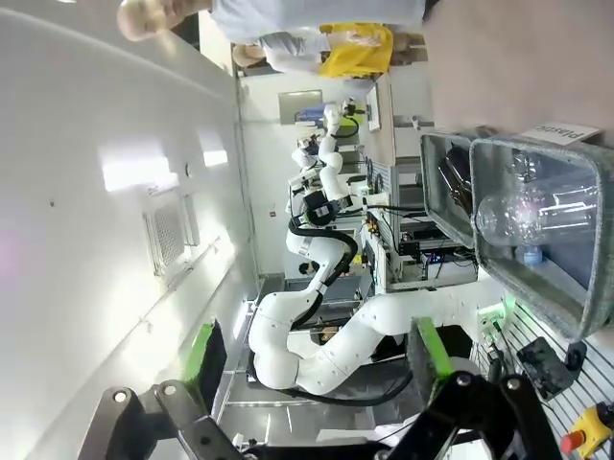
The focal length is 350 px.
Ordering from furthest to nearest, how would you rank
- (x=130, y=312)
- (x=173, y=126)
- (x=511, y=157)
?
(x=173, y=126) → (x=130, y=312) → (x=511, y=157)

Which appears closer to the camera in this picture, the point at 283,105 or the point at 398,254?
the point at 398,254

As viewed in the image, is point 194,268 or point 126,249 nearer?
point 126,249

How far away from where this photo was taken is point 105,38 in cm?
210.6

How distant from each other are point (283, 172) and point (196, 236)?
2.111 meters

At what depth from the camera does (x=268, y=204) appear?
525.1 cm

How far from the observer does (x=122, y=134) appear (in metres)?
2.443

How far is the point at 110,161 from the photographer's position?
2.315m

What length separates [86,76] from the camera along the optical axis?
6.521ft

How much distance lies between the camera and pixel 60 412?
150.3cm

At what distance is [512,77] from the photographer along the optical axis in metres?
0.490

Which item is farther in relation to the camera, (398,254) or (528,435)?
(398,254)

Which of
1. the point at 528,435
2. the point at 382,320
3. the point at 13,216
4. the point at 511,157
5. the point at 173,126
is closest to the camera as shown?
the point at 528,435

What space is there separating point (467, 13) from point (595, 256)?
59.8 centimetres

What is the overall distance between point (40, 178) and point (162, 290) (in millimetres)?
1506

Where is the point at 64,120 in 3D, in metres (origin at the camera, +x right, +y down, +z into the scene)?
(-1.612, -0.776, 1.810)

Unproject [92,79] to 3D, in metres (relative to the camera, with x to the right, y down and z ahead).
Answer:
(-1.607, -1.182, 2.049)

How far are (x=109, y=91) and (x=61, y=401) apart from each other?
2257 mm

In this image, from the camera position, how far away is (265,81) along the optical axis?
16.802 feet

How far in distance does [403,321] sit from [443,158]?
42.1 centimetres

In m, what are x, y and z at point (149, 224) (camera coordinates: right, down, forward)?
(-1.354, -0.107, 2.749)

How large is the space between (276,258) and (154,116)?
9.735 feet

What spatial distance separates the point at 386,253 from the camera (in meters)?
2.333
